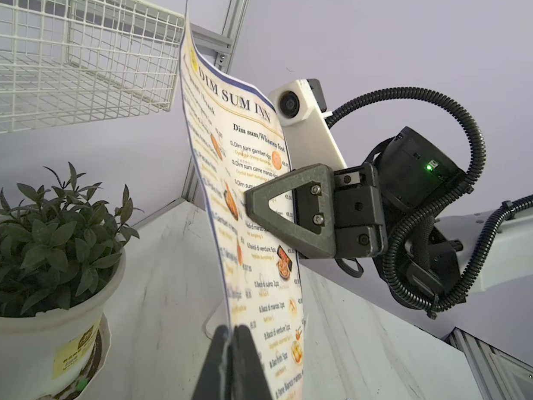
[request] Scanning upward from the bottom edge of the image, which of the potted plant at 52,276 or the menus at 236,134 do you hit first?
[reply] The potted plant.
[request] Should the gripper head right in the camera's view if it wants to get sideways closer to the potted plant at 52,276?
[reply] No.
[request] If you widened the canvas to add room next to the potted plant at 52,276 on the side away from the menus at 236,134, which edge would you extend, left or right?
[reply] Left.
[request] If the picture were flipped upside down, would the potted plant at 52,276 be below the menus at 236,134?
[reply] No.
